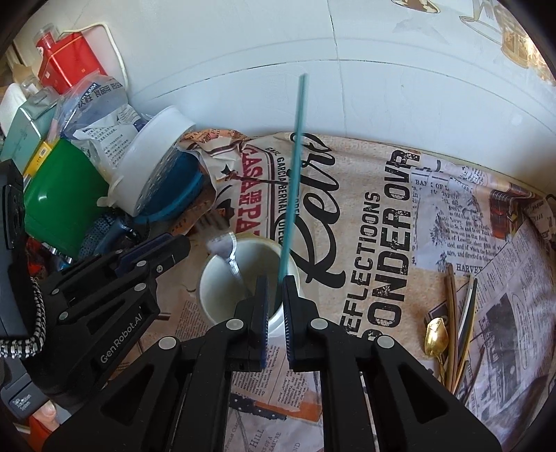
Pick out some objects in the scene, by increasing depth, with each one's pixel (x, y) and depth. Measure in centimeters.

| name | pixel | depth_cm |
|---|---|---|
| gold spoon | [436, 340] | 16.0 |
| silver fork | [220, 241] | 17.8 |
| white cup | [219, 293] | 18.6 |
| white plastic basket | [153, 152] | 22.7 |
| blue plastic bowl | [184, 182] | 31.9 |

